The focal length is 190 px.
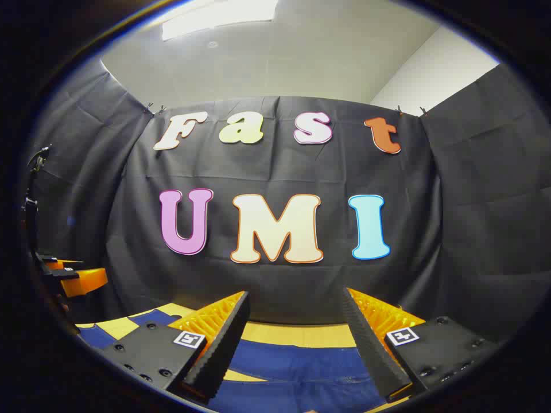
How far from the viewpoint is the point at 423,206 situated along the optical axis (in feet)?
2.209

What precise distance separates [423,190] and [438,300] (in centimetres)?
70.4

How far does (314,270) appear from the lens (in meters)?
0.638

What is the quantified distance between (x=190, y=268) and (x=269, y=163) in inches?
23.63

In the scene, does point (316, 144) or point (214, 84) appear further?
point (214, 84)

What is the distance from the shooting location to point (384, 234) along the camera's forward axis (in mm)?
656

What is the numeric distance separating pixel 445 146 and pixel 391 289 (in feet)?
2.958

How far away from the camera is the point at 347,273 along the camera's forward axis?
62.9cm

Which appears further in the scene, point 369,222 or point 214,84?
point 214,84

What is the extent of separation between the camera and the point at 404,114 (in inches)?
31.88

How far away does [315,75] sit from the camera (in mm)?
1326

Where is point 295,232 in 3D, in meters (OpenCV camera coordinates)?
(0.072, 0.107, 0.667)

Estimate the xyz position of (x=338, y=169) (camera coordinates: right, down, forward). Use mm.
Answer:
(268, -182, 735)

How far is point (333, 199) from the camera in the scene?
2.291 feet

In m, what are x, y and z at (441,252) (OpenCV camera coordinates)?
(0.857, 0.270, 0.631)

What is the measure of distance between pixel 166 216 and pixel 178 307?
475 mm

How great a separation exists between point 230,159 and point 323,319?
866mm

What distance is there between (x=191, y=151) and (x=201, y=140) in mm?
73

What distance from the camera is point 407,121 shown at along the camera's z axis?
0.794m

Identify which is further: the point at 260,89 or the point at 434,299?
the point at 260,89

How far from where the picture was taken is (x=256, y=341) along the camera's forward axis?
1.505ft
